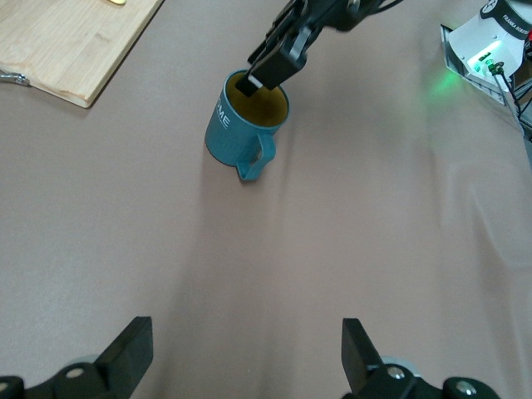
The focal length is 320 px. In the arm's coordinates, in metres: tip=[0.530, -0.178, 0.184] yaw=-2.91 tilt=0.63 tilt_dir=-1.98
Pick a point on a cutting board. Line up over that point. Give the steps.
Cutting board: at (67, 45)
Spot straight below the gripper: (184, 333)
Gap right in the image ≈ -0.167 m
Gap up in the image ≈ 0.318 m
Image right, in the arm's axes = (cos(yaw), sin(yaw)) = (cos(-2.91), sin(-2.91)) = (-0.973, -0.230)
Image up, in the arm's axes = (-sin(yaw), cos(yaw)) = (0.230, -0.973)
Move = gap right * image right + gap up * image up = -0.167 * (-0.973, -0.230) + 0.318 * (0.230, -0.973) = (0.236, -0.271) m
New position = tip + move = (0.530, -0.178) + (0.236, -0.271) = (0.766, -0.449) m
Length of the move = sqrt(0.236^2 + (-0.271)^2) = 0.359 m
Lined up before moving (within 0.02 m)? 0.359 >= 0.02, so no
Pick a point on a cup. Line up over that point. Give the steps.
Cup: at (244, 124)
Spot straight below the gripper: (184, 333)
Gap right in the image ≈ 0.033 m
Gap up in the image ≈ 0.208 m
Image right, in the arm's axes = (cos(yaw), sin(yaw)) = (cos(-2.91), sin(-2.91)) = (-0.973, -0.230)
Image up, in the arm's axes = (-sin(yaw), cos(yaw)) = (0.230, -0.973)
Move = gap right * image right + gap up * image up = 0.033 * (-0.973, -0.230) + 0.208 * (0.230, -0.973) = (0.016, -0.210) m
New position = tip + move = (0.530, -0.178) + (0.016, -0.210) = (0.546, -0.388) m
Length of the move = sqrt(0.016^2 + (-0.210)^2) = 0.211 m
Lined up before moving (within 0.02 m)? 0.211 >= 0.02, so no
